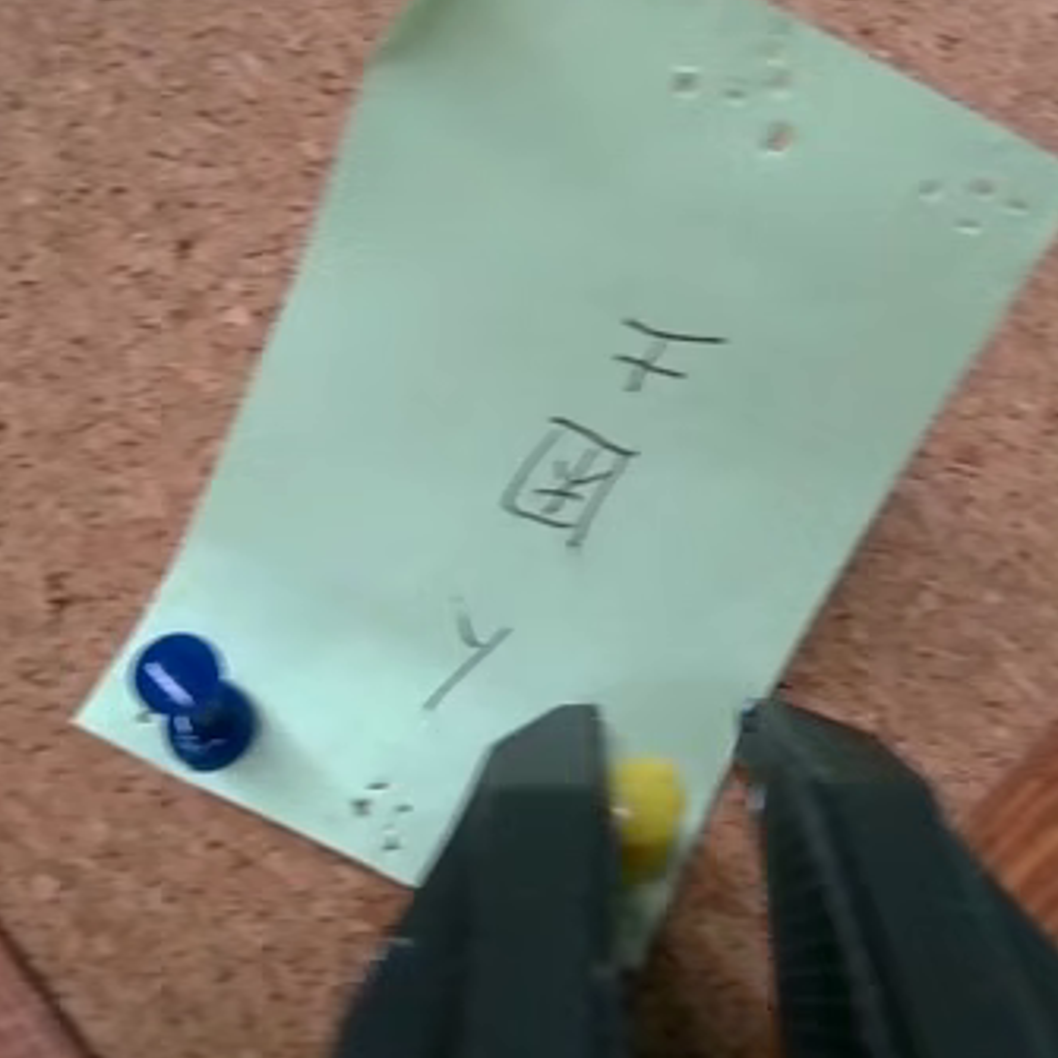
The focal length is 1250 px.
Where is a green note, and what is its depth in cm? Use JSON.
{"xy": [661, 266], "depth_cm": 9.8}
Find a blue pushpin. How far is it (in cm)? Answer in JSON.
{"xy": [181, 686], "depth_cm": 9.3}
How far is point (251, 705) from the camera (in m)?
0.105
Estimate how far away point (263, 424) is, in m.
0.110
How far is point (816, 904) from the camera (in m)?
0.078
